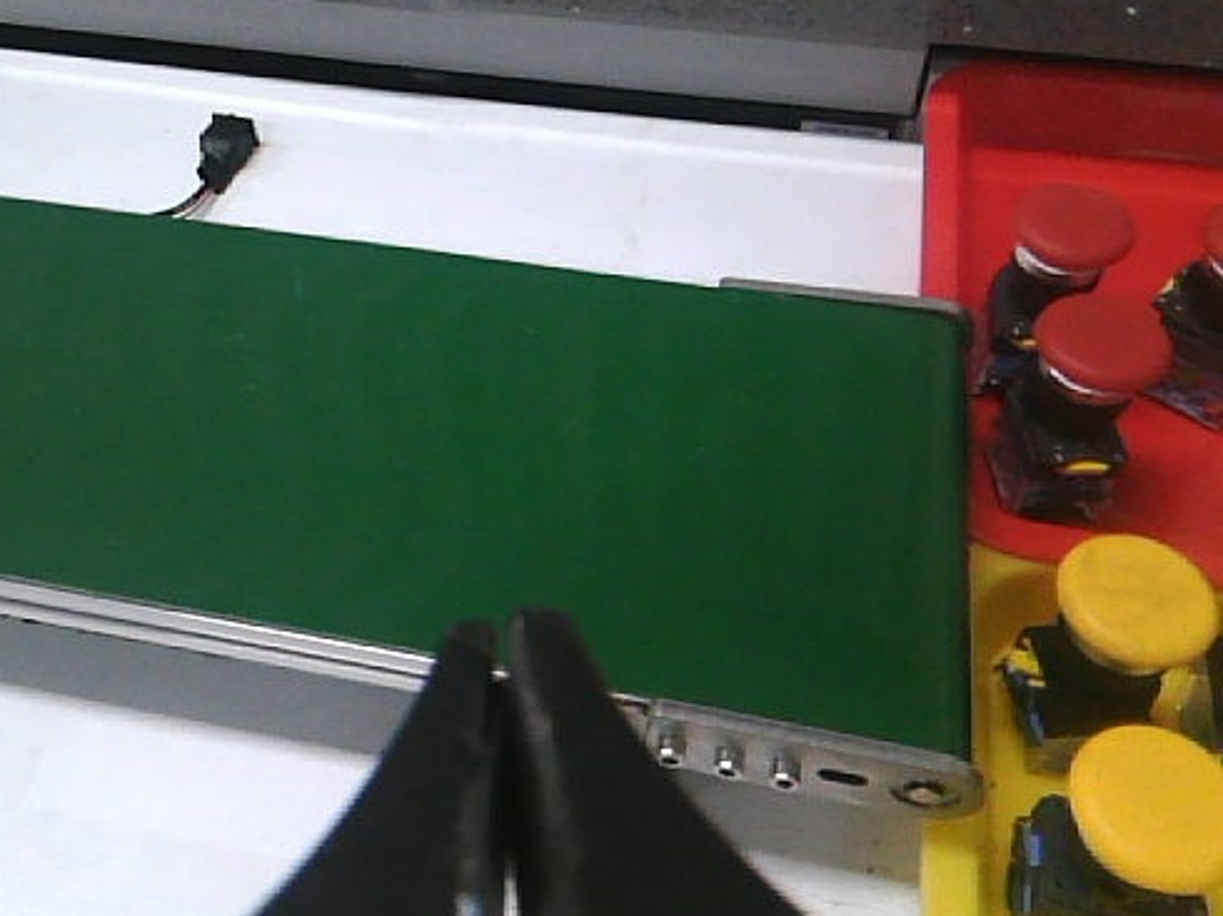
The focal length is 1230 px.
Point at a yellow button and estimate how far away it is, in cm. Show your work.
Pixel: (1161, 812)
Opposite edges: (1159, 730), (1159, 889)
Size in pixels = 889 - 730 = 159 px
Real size ≈ 3.5 cm
Distance from the camera = focal length * real size / size in pixels = 1230 * 3.5 / 159 = 27.1 cm
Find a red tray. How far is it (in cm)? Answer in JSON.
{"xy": [1179, 143], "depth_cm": 51.7}
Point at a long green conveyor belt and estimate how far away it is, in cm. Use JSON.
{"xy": [363, 443], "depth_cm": 36.9}
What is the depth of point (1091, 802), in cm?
27.9
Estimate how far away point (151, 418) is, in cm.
38.1
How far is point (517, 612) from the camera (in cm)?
32.9
